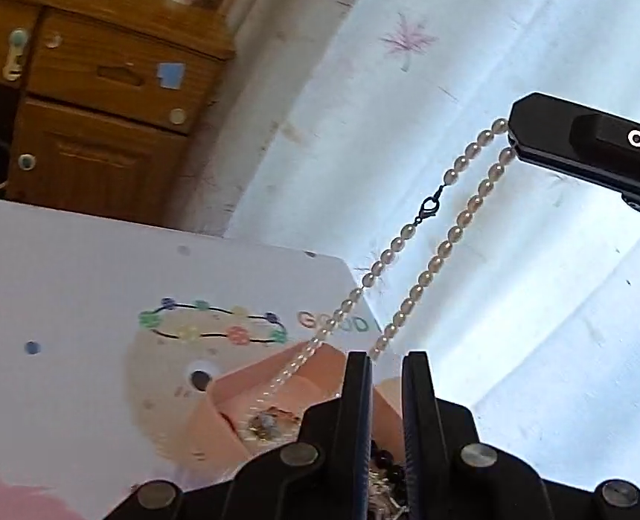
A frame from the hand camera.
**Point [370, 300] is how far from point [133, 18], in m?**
about 0.573 m

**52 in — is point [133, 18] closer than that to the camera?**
yes

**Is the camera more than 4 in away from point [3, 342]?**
yes

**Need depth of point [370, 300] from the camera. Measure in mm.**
about 502 mm

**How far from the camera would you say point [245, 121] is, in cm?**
about 65.9 cm

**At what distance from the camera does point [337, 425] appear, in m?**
about 0.091 m

